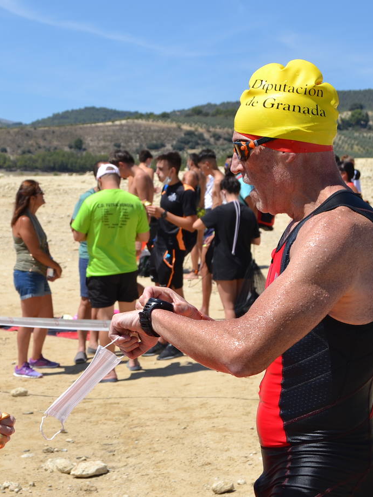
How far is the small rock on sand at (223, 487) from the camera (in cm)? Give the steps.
Edges: (211, 489), (234, 485)
Physical size ≈ 15.6 cm
Size in the image = √((234 − 211)² + (489 − 485)²) = 23 px
Focal length ≈ 680 px
Distance from the camera = focal length × physical size / size in the image = 680 × 15.6 / 23 = 461.2 cm
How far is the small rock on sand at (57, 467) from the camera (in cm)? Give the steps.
Edges: (44, 462), (73, 467)
Physical size ≈ 21.6 cm
Size in the image = √((73 − 44)² + (467 − 462)²) = 29 px
Distance from the camera = focal length × physical size / size in the image = 680 × 21.6 / 29 = 506.5 cm
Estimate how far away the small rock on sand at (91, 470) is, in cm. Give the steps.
Edges: (69, 472), (108, 467)
Physical size ≈ 27.0 cm
Size in the image = √((108 − 69)² + (472 − 467)²) = 39 px
Distance from the camera = focal length × physical size / size in the image = 680 × 27.0 / 39 = 470.8 cm
